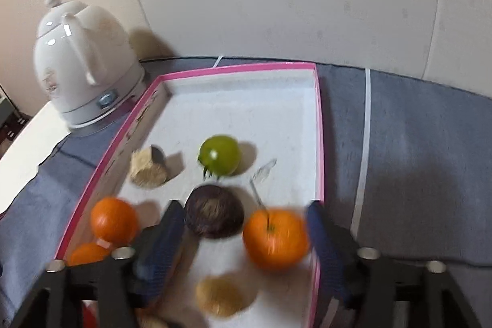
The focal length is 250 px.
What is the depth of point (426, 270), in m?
0.059
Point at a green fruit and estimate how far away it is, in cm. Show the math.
Position in the image: (220, 154)
Opposite edges: (198, 156), (240, 155)
Span in pixels = √((240 - 198)² + (156 - 155)²) = 42 px
Real span ≈ 3.2 cm
Depth = focal length × real span / span in pixels = 250 × 3.2 / 42 = 19.0 cm
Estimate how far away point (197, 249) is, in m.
0.158
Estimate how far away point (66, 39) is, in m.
0.209
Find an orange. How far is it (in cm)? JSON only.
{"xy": [113, 217], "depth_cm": 14.7}
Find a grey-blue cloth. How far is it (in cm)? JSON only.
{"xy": [447, 190], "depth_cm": 14.7}
